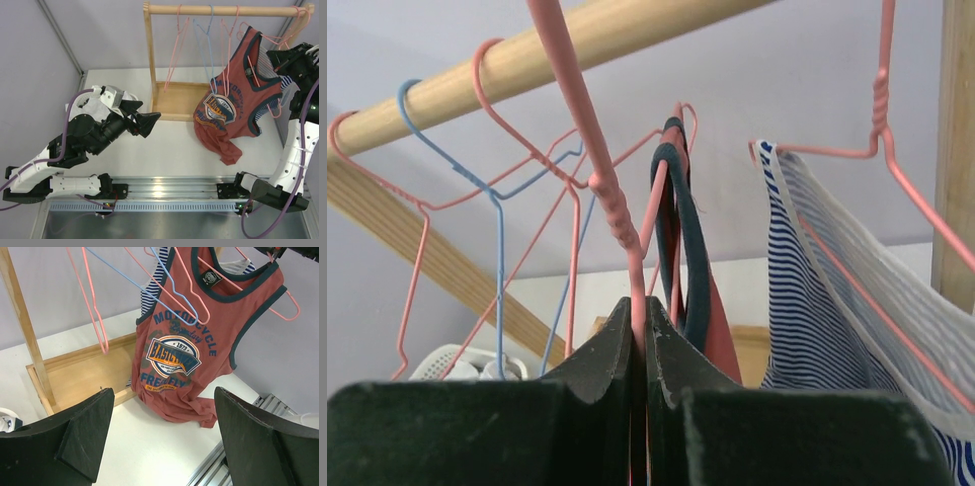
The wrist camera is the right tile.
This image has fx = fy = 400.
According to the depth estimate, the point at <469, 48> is 57.4 cm from the camera.
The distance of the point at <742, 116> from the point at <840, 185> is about 19.2 cm.
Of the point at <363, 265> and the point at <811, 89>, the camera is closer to the point at <811, 89>.
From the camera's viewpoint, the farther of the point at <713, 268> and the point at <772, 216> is the point at <713, 268>.
